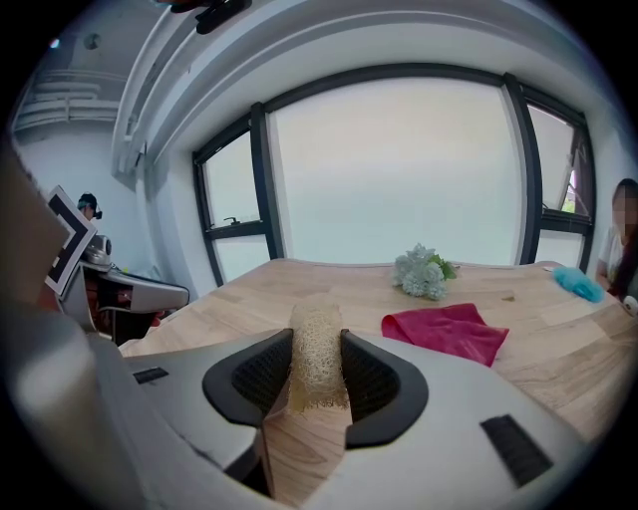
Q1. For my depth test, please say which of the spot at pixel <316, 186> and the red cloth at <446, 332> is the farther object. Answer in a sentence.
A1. In terms of distance to the camera, between the spot at pixel <316, 186> and the red cloth at <446, 332> the larger belongs to the spot at pixel <316, 186>.

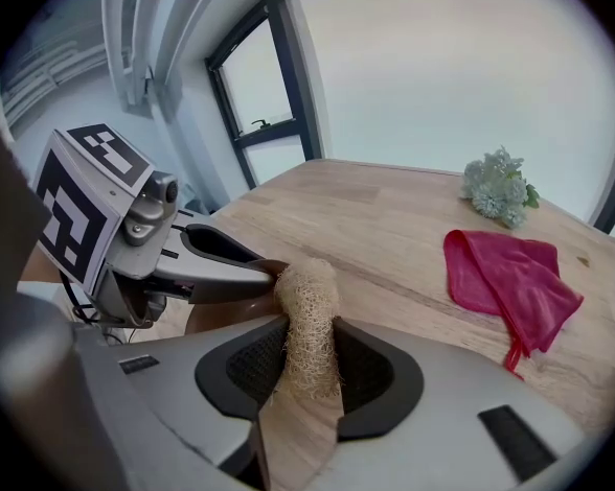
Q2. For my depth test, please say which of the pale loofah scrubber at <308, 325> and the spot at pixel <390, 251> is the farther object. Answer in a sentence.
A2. In terms of distance to the camera, between the pale loofah scrubber at <308, 325> and the spot at pixel <390, 251> the larger belongs to the spot at pixel <390, 251>.

